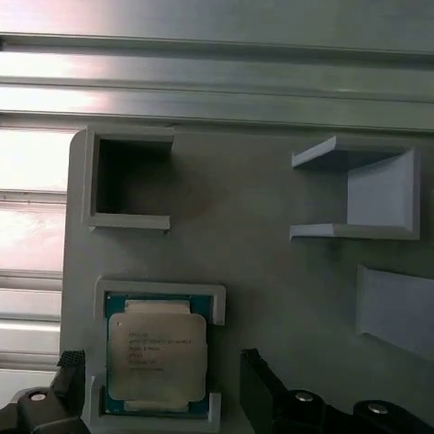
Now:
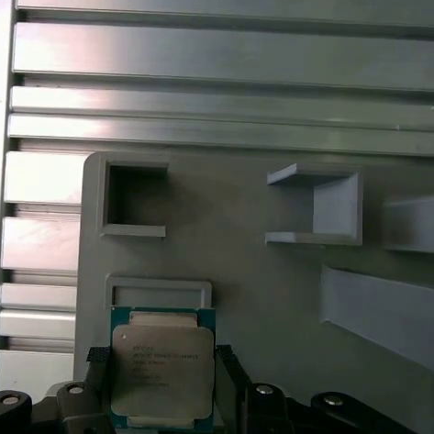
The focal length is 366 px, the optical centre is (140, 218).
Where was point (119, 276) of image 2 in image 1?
[112, 279]
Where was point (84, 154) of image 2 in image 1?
[73, 132]
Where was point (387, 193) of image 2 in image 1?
out of view
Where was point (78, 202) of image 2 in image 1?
[64, 189]
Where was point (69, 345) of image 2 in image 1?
[54, 361]
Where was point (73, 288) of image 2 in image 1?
[59, 293]
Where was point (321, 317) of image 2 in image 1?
[358, 328]
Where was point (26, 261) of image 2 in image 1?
[2, 261]
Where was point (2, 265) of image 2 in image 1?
out of view
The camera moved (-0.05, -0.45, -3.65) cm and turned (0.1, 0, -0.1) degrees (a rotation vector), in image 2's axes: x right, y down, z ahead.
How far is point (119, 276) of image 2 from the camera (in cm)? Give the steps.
Same point in image 1: (112, 279)
Lens distortion: small
Without the rotation = (112, 279) rotated by (-0.1, 0, 0.1) degrees = (112, 280)
Parallax in x = 112 - 119 = -7 px, too small to triangulate
Depth by eye ≈ 20.5 cm
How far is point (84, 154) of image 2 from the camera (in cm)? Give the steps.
Same point in image 1: (73, 132)
Lens distortion: small
Without the rotation = (73, 132) rotated by (-0.1, 0, 0.1) degrees = (73, 133)
Parallax in y = 133 - 154 = -21 px
Pixels from centre = 133 - 218 = -85 px
Depth = (focal length * move down - pixels from centre * move ahead) / parallax = (366 * (-0.45) - (-85) * (-3.65)) / (-21) = (-164.7 - 310.25) / (-21) = -474.95 / (-21) = 22.6 cm
